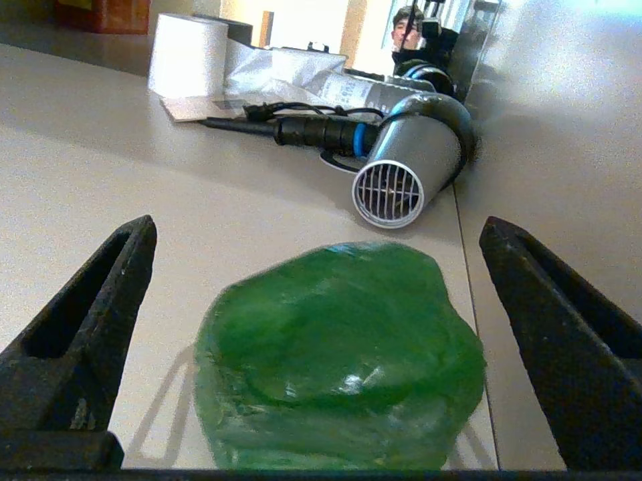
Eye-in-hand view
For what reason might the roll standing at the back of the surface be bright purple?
It is white, not purple.
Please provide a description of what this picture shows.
A glossy green object sits between two dark gripper fingers on a pale surface, with a metallic cylinder with a grilled end, a black cable, a white roll and a person in the background.
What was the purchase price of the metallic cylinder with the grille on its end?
The photo cannot show its price.
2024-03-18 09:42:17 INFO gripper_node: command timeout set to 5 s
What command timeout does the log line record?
The log line records a command timeout of 5 s.
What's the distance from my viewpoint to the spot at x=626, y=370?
Roughly 3.0 in.
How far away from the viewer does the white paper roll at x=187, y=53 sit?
Roughly 20.1 in.
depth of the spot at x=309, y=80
Roughly 21.6 in.
